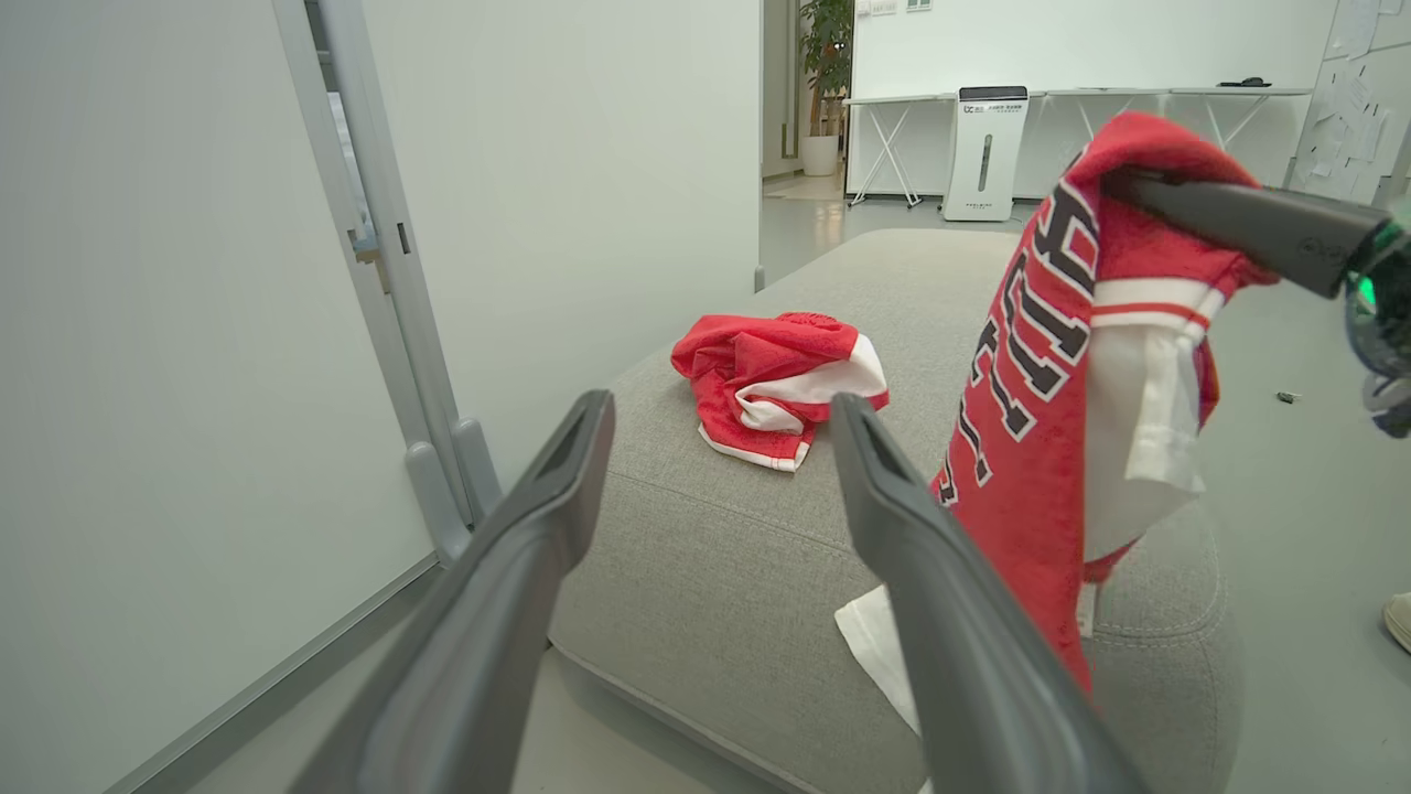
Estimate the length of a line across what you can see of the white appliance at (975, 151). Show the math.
Real size: about 28.7 cm
Opposite edges: (952, 149), (1018, 157)
Size in the image = sqrt((1018 - 952)^2 + (157 - 149)^2) = 66 px
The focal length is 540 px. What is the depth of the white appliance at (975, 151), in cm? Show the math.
Depth = focal length * real size / size in the image = 540 * 28.7 / 66 = 234.8 cm
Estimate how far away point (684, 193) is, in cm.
103.2
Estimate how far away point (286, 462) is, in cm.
52.8
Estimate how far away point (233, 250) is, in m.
0.46
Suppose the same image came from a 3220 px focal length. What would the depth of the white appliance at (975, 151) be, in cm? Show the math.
Depth = focal length * real size / size in the image = 3220 * 28.7 / 66 = 1400.2 cm
